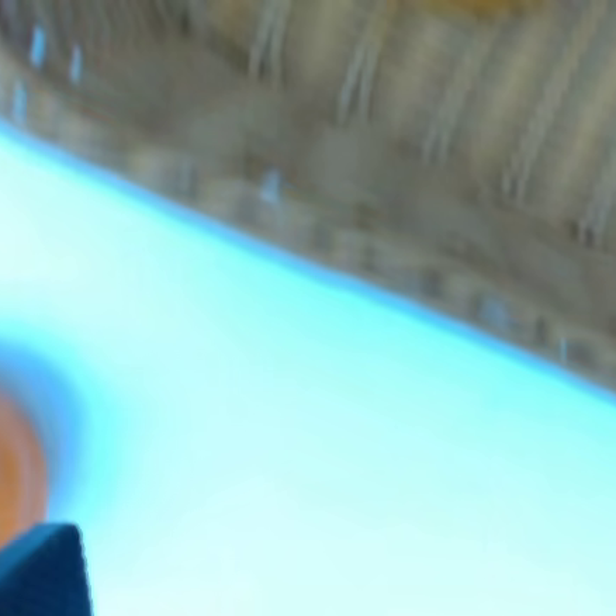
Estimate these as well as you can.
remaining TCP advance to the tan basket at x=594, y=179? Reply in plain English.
Depth-wise, along the approach, the tan basket lies in front of the fingers by 12.7 centimeters.

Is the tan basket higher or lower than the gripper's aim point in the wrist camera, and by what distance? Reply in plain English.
Measured in the wrist cam image, the tan basket's vertical distance from the end effector's aim line is 2.8 centimeters up.

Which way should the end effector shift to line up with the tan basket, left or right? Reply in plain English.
To grasp the tan basket, the jaws have to slide right.

